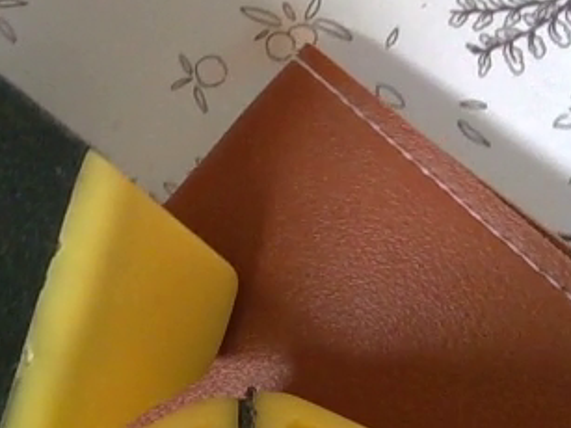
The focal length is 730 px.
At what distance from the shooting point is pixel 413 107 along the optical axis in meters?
0.115

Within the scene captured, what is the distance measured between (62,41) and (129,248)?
0.072m

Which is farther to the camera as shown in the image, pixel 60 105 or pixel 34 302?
pixel 60 105

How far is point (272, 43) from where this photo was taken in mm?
121

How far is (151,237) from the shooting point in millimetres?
79

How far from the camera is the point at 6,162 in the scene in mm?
65

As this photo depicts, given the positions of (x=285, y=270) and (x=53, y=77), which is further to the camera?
(x=53, y=77)

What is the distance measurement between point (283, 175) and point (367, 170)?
1.3 centimetres

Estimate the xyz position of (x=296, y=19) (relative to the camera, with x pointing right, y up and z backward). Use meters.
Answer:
(0.002, 0.033, -0.121)

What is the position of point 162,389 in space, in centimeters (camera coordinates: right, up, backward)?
(-1.6, -2.2, -9.3)

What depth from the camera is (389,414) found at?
0.315 ft

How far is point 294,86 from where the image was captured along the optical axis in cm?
10.7

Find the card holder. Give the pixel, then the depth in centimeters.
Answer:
(454, 309), 9.4 centimeters

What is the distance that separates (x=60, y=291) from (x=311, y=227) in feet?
0.137

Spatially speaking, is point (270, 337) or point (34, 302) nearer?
point (34, 302)

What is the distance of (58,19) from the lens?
13.2cm

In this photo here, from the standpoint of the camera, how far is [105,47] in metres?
0.129
